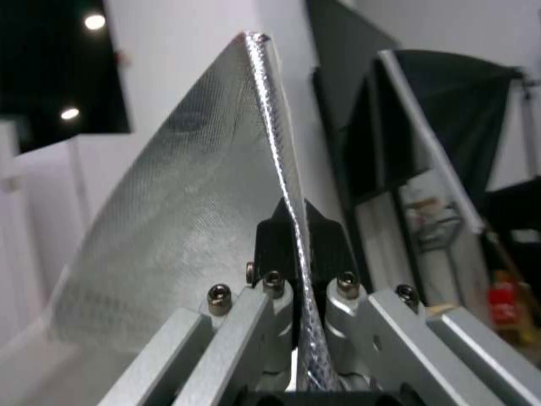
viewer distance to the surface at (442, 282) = 108.1 centimetres
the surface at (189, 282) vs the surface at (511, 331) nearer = The surface at (189, 282)
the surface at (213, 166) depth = 17.1 centimetres
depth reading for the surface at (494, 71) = 103.5 centimetres
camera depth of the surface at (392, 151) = 92.1 centimetres
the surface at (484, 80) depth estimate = 104.0 centimetres
